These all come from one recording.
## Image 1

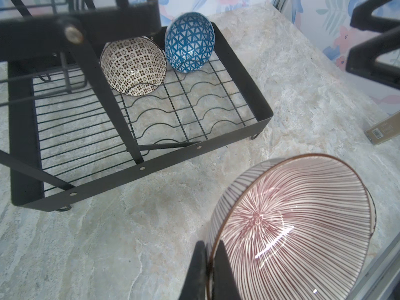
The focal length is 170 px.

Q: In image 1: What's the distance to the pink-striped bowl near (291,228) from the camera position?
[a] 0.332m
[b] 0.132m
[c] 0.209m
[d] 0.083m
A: b
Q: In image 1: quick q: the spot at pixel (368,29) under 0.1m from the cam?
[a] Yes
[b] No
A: b
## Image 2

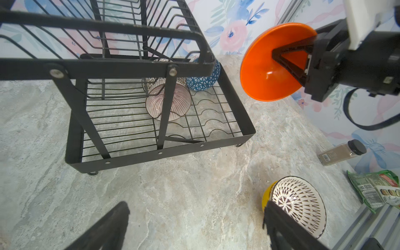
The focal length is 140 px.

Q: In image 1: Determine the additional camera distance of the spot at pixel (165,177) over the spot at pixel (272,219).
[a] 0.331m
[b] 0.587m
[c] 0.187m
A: c
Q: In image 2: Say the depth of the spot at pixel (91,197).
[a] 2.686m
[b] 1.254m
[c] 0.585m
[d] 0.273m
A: d
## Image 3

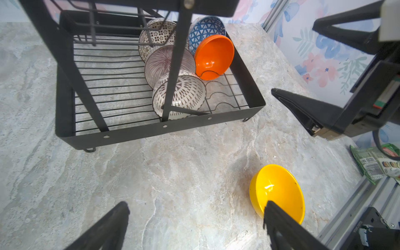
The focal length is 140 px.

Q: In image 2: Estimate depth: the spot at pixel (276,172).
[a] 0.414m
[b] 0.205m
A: a
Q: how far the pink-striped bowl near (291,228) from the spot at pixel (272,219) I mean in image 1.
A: 0.017m
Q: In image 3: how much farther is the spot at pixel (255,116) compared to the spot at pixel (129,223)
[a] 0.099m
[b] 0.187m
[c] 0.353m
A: b
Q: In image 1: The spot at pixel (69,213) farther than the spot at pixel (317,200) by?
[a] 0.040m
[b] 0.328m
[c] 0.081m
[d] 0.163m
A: d
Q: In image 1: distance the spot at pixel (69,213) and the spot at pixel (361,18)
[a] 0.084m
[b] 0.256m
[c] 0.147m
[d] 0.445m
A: d
